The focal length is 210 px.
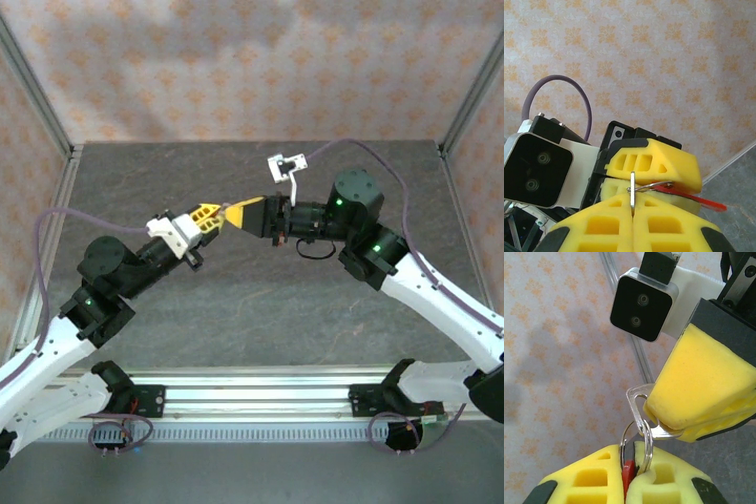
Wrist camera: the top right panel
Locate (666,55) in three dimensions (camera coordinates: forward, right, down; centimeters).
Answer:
(61.4, 10.6, -20.4)

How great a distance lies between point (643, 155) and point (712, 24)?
59.2 centimetres

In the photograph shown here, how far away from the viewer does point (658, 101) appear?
0.661 meters

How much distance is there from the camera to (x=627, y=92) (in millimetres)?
650

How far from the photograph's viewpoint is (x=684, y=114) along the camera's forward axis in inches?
26.67

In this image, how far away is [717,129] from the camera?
0.698m

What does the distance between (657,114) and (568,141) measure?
524 mm

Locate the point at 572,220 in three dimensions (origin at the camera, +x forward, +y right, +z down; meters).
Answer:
(0.069, -0.019, 0.030)

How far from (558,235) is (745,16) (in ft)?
2.325

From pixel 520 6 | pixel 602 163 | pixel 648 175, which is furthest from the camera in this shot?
pixel 520 6

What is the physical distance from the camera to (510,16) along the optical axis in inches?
22.63

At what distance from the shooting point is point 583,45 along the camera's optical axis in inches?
23.68

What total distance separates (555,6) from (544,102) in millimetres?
274

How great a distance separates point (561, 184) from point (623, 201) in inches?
3.22

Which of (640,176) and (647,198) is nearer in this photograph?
(647,198)

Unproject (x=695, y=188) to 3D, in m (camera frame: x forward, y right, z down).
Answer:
(0.101, 0.031, 0.030)

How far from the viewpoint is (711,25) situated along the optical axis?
0.586 m

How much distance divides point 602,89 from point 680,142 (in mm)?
308

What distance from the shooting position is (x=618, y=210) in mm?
75

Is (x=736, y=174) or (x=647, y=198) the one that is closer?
(x=647, y=198)

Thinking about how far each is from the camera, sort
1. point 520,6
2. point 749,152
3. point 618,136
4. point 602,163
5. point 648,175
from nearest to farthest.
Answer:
point 648,175 < point 602,163 < point 618,136 < point 520,6 < point 749,152

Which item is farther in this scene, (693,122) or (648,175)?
(693,122)

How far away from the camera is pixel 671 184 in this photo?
10.5cm
